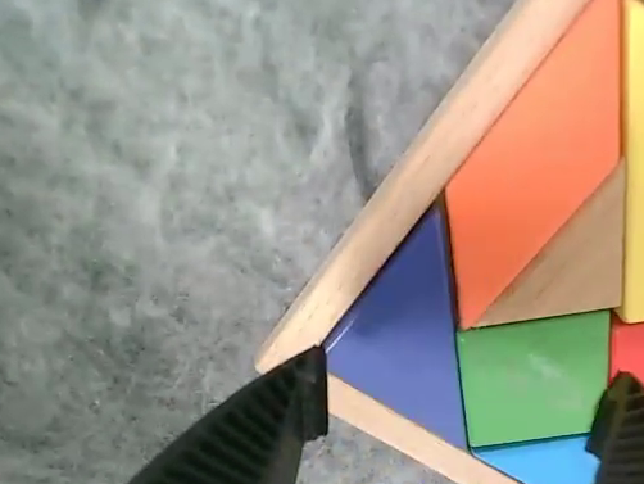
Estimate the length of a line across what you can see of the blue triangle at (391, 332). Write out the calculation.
Physical size ≈ 3.1 cm
Opposite edges: (328, 339), (454, 327)
Size in pixels = √((454 - 328)² + (339 - 327)²) = 127 px
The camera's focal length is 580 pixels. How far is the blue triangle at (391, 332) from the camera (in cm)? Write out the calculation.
Depth = focal length · physical size / size in pixels = 580 · 3.1 / 127 = 14.2 cm
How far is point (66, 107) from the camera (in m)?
0.123
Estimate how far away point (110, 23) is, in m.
0.116
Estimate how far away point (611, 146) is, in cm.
11.7
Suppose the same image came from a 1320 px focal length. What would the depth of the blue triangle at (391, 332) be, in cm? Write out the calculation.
Depth = focal length · physical size / size in pixels = 1320 · 3.1 / 127 = 32.2 cm
